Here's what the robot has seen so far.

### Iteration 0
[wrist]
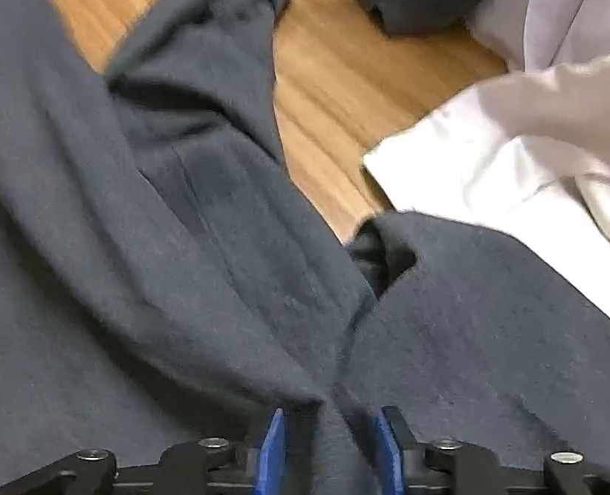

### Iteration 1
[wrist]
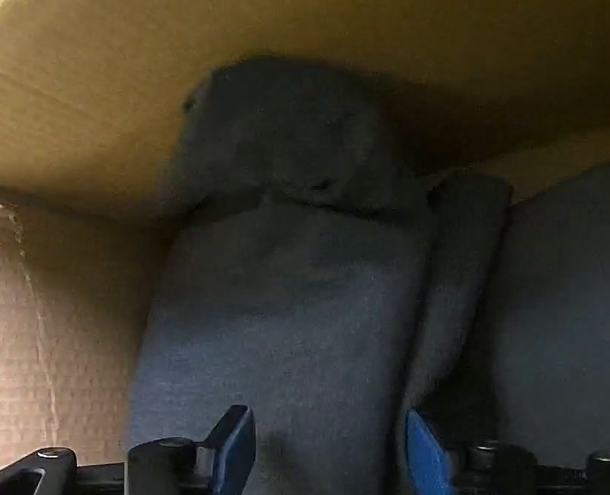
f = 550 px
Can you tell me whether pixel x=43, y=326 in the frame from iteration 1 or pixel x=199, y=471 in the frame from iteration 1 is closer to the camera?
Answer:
pixel x=199, y=471 in the frame from iteration 1
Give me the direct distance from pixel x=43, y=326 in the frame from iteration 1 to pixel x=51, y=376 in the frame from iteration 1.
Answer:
22 mm
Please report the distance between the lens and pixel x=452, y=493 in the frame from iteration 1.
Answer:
87 mm
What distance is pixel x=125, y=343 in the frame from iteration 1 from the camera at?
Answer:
257 mm
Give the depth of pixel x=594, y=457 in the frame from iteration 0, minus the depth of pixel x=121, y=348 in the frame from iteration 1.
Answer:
-47 mm
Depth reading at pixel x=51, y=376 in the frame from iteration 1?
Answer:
223 mm
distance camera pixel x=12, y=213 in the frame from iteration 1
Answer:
229 mm
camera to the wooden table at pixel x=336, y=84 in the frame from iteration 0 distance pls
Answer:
355 mm
